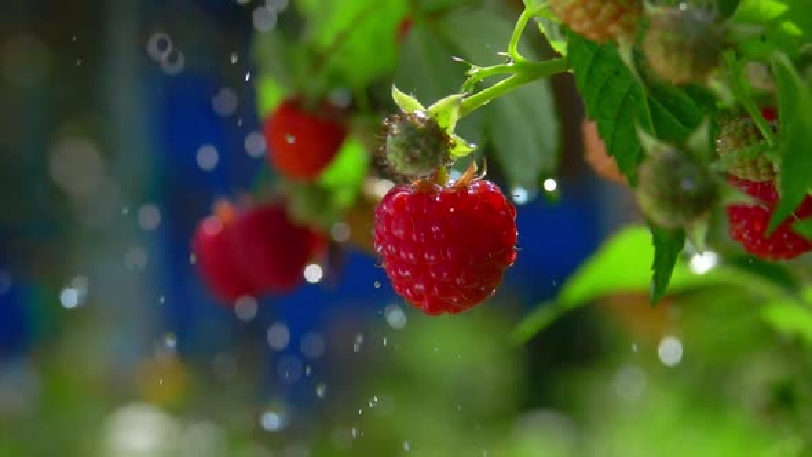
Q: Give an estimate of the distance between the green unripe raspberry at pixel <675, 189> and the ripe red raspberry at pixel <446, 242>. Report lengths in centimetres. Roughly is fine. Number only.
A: 8
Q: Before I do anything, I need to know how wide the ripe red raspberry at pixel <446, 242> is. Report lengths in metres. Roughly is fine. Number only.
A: 0.02
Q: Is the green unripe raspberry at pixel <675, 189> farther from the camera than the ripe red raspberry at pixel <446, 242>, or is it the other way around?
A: ripe red raspberry
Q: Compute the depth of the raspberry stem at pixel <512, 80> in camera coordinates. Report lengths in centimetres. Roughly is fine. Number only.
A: 29
